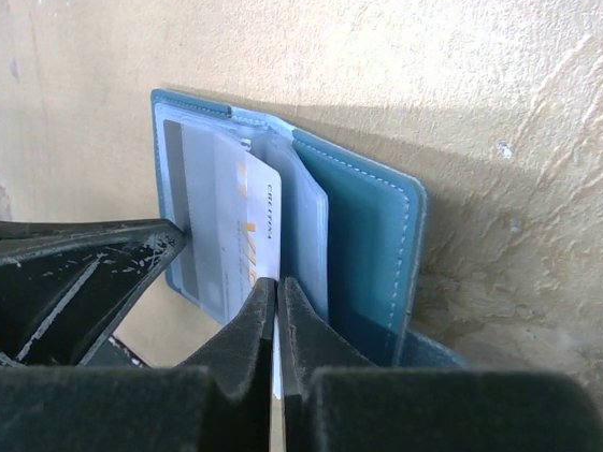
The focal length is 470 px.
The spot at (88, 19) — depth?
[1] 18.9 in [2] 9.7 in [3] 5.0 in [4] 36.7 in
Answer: 2
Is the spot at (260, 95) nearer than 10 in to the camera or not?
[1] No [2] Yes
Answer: 2
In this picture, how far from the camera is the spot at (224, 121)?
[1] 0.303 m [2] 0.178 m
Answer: 2
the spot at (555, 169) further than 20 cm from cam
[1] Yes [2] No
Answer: 2
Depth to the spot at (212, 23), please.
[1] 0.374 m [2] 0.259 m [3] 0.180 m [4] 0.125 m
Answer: 3
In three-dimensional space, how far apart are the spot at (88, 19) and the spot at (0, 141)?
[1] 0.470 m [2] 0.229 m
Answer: 2
